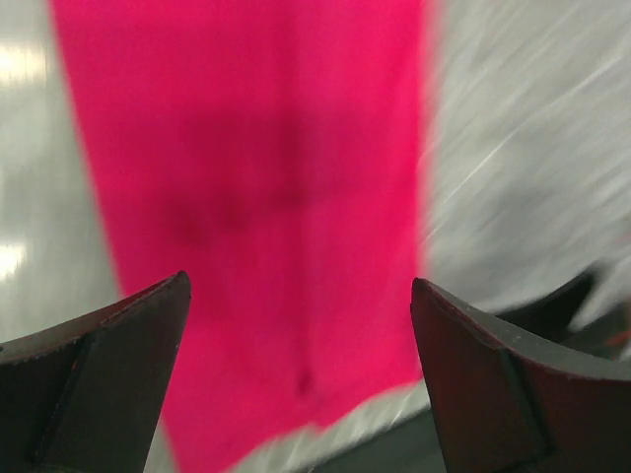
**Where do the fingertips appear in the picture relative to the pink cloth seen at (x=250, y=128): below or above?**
Below

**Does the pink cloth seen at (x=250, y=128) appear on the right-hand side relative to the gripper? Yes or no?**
No

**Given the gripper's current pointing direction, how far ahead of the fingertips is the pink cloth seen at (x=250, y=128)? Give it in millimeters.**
104 millimeters

